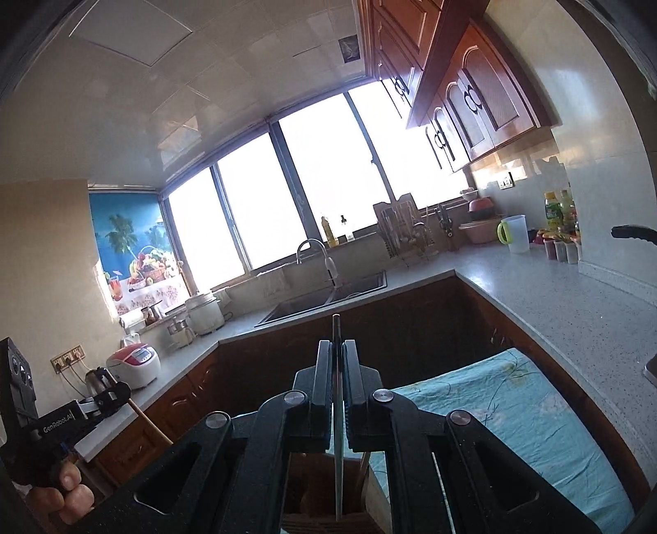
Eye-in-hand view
<question>Work out which of point (414, 247) and point (320, 125) is closer to the camera. Return JSON.</question>
<answer>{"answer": "point (414, 247)"}</answer>
<question>Give the depth of point (231, 212) relative to the camera. [cm] No need to be exact. Return JSON.</question>
<answer>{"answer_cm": 202}</answer>
<question>Camera distance of point (511, 199) (cm)? No need to be exact. Return JSON.</question>
<answer>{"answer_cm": 117}</answer>
<question>Would you say point (168, 96) or point (155, 274) is farther from the camera? Return JSON.</question>
<answer>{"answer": "point (155, 274)"}</answer>
